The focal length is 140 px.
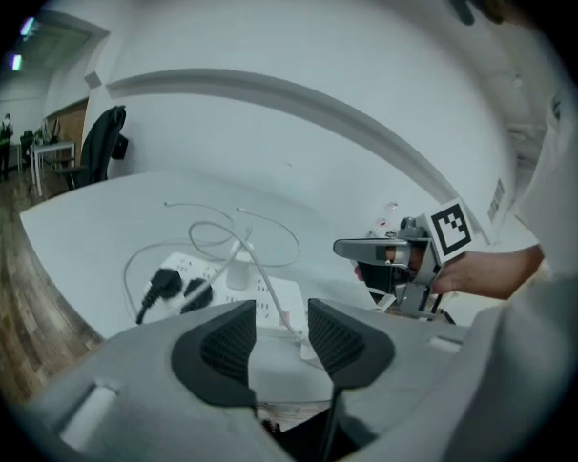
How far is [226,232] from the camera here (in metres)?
0.369

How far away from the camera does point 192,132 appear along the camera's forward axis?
87.4cm

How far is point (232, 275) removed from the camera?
18.3cm

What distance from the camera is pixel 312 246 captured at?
485 millimetres

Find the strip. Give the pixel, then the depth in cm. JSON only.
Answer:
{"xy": [263, 299], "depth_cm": 19.9}

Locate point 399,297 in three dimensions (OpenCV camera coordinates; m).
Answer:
(0.163, 0.098, 0.173)

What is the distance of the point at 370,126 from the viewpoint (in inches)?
32.13

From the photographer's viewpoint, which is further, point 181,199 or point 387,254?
point 181,199

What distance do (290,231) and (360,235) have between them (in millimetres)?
889

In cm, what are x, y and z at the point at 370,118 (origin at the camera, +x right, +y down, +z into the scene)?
(53.0, -72.1, 71.8)

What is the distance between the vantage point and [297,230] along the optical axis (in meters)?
0.566

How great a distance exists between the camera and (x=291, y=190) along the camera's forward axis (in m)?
1.061

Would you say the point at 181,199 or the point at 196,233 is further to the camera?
the point at 181,199

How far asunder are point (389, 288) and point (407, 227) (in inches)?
4.02

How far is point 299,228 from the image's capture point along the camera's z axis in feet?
1.952

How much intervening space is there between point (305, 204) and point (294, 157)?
35.9cm

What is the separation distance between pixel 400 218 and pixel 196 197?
1.489 meters

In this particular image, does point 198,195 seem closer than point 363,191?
Yes
